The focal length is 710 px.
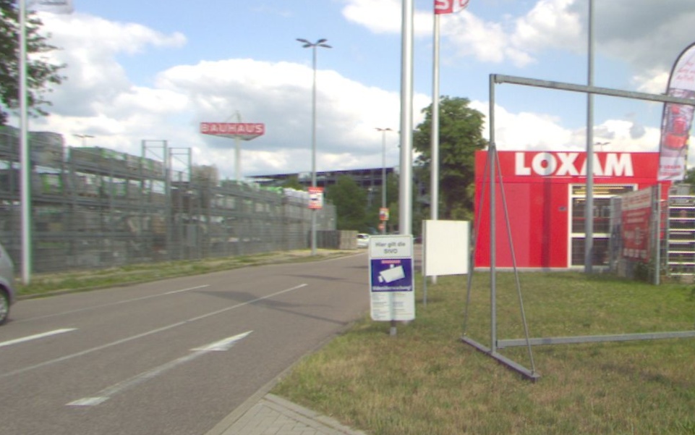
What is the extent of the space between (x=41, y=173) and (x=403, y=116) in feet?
58.5

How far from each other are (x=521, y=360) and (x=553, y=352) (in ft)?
1.95

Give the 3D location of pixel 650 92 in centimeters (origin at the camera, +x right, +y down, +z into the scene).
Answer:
(366, -147, 820)

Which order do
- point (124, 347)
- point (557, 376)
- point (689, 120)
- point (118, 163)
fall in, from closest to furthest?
point (557, 376)
point (124, 347)
point (689, 120)
point (118, 163)

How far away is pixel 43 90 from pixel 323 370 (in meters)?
28.0

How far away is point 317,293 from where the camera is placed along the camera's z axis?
685 inches

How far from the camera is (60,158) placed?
26727 mm

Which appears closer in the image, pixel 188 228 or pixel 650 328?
pixel 650 328

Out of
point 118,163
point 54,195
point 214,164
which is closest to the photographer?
point 54,195

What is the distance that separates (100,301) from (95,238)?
1256 cm

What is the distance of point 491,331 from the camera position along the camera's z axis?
9.58 metres

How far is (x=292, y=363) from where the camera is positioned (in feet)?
25.3

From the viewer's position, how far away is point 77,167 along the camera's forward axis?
27.0 metres

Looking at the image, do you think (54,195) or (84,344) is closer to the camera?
(84,344)

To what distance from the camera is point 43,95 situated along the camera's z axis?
3123 centimetres

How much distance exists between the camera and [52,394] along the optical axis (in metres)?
6.87

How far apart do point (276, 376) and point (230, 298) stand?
9.20 m

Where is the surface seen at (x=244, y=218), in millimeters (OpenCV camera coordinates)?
(-5936, 120, 44692)

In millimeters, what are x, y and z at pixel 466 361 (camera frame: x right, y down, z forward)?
(1272, 1470, 7412)

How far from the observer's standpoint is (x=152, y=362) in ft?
27.7

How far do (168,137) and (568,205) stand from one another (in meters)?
21.3

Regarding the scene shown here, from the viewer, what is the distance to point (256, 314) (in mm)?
13174
